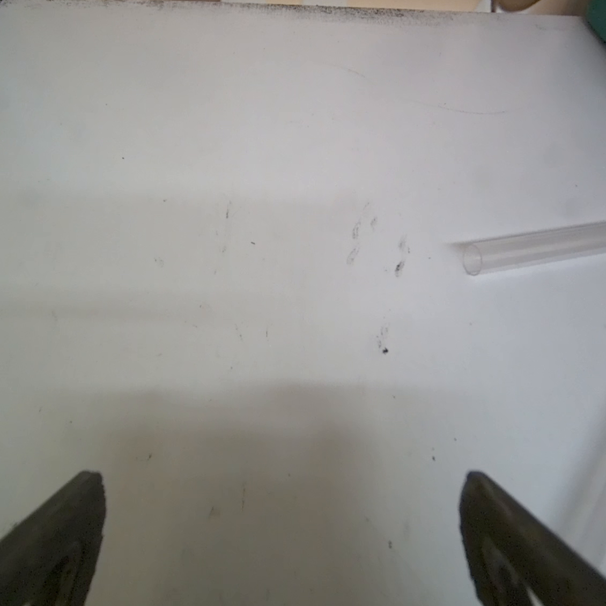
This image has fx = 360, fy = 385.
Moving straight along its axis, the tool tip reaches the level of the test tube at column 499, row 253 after eleven centimetres.
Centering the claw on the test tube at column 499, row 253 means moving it eleven centimetres to the right and two centimetres up.
